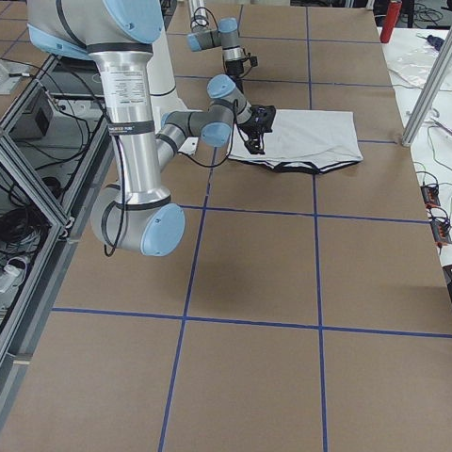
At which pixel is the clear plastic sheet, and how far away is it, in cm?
(415, 62), 197.2 cm
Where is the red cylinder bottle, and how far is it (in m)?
(392, 14), 1.990 m
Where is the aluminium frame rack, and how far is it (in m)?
(27, 184), 1.795 m
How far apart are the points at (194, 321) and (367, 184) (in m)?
0.81
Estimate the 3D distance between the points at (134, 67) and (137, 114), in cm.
8.2
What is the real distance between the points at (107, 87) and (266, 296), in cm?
70.7
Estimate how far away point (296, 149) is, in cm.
140.7
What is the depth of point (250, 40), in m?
1.94
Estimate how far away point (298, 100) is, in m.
1.62
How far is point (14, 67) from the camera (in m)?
1.77
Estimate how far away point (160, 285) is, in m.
1.08
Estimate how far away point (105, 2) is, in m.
0.56
